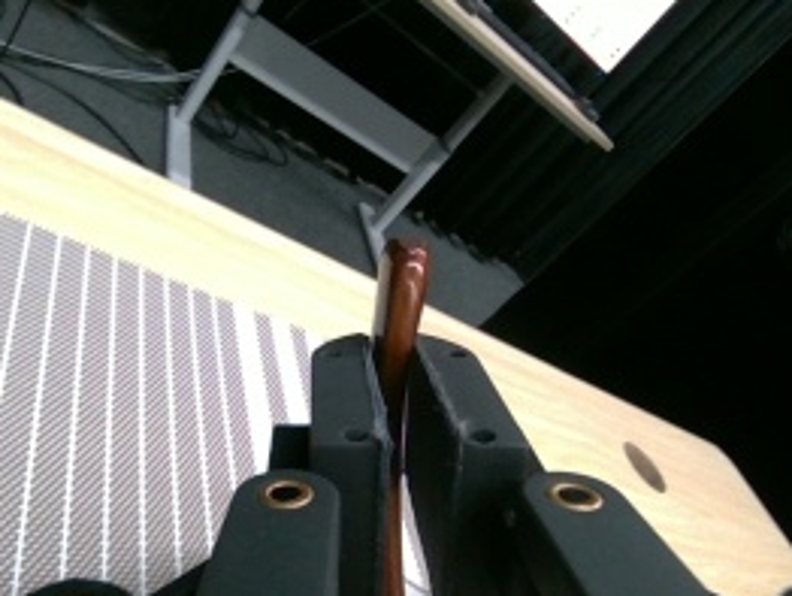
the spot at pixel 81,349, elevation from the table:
0 millimetres
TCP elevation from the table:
131 millimetres
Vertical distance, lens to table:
188 millimetres
